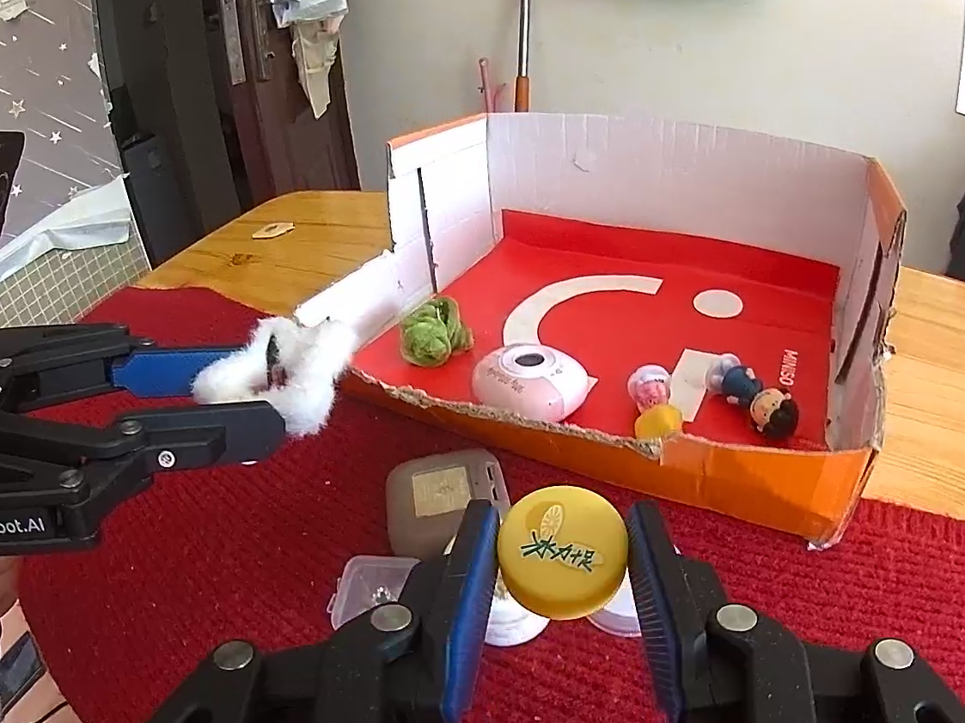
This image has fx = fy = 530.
The vector from the green fuzzy toy at 431,331 to the cardboard box at 508,207 has a length of 17 cm.
The green fuzzy toy at 431,331 has a width of 4 cm.
Of the yellow cap at 560,544 and the cardboard box at 508,207, the shallower in depth is the yellow cap.
The distance between the lens and the green fuzzy toy at 431,331 is 27 cm.
